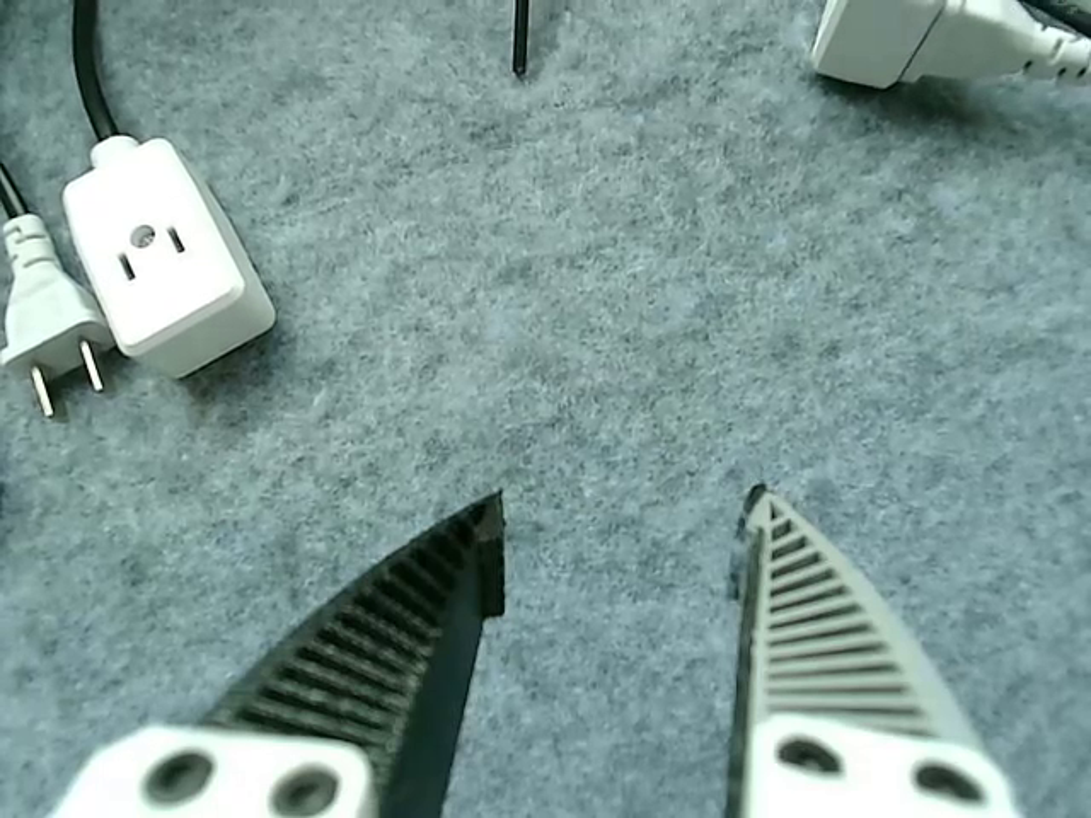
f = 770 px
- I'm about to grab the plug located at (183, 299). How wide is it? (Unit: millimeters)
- 31 millimeters
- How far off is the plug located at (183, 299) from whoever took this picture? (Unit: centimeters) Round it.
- 16 centimeters
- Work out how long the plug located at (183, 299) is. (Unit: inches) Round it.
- 2 inches
